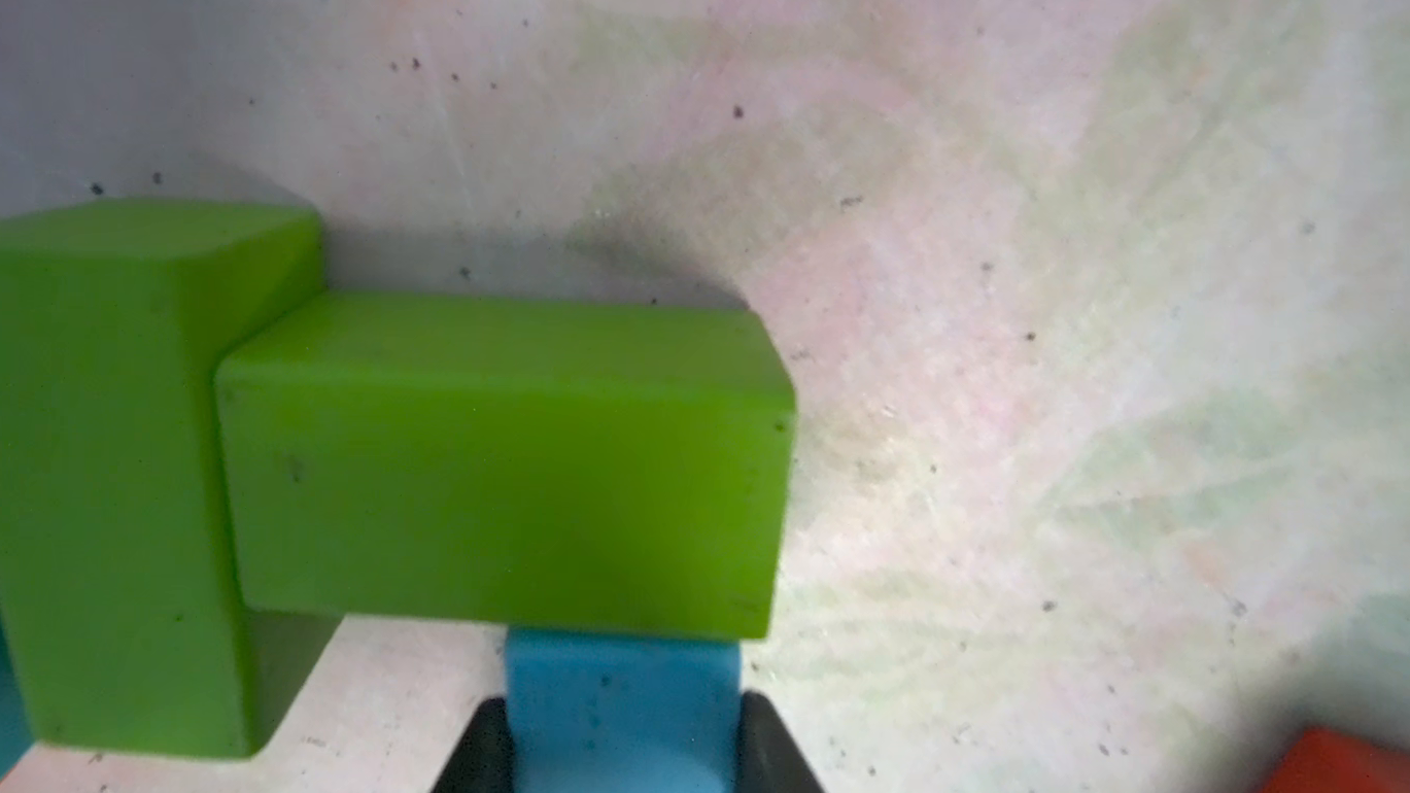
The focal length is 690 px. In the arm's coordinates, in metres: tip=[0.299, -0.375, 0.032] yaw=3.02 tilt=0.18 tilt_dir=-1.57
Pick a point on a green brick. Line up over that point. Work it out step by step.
Green brick: pixel (92, 308)
Going straight down, the gripper lands at: (628, 691)
Offset right in the image ≈ -0.052 m
Offset up in the image ≈ 0.055 m
Image right, in the arm's axes = (cos(yaw), sin(yaw)) = (cos(3.02), sin(3.02)) = (-0.993, 0.121)
Image up, in the arm's axes = (-sin(yaw), cos(yaw)) = (-0.121, -0.993)
Move = offset right * image right + offset up * image up = -0.052 * (-0.993, 0.121) + 0.055 * (-0.121, -0.993) = (0.045, -0.061) m
New position = tip + move = (0.299, -0.375) + (0.045, -0.061) = (0.344, -0.436) m
Length of the move = sqrt(0.045^2 + (-0.061)^2) = 0.076 m
Lined up before the move (within 0.02 m)? 0.076 >= 0.02, so no
